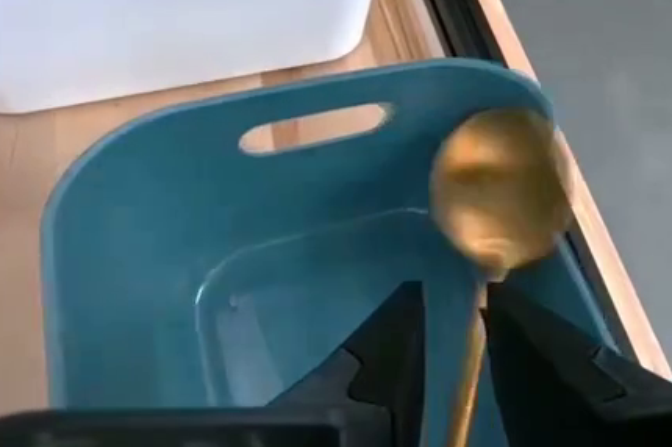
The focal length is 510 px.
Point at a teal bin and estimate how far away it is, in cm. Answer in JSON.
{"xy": [227, 253], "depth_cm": 18.9}
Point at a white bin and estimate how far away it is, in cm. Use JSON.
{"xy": [53, 24], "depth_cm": 18.0}
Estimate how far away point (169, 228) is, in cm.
15.8
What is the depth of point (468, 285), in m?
0.20
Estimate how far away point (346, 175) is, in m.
0.19
